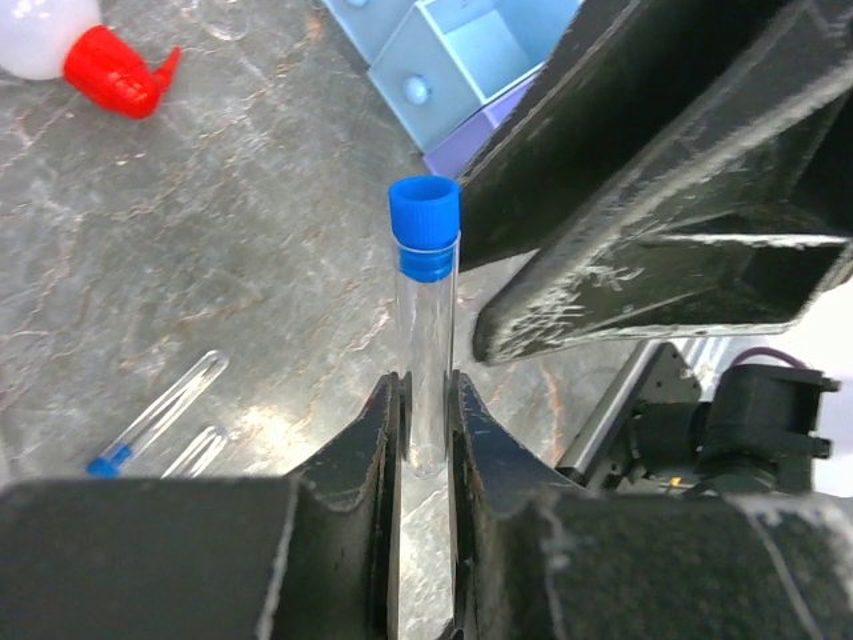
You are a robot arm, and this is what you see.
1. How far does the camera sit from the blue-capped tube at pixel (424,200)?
9 centimeters.
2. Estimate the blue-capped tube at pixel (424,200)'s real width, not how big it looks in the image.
1 centimeter.
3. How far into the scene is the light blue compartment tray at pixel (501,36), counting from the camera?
46 centimeters.
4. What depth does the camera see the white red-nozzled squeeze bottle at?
24 centimeters.
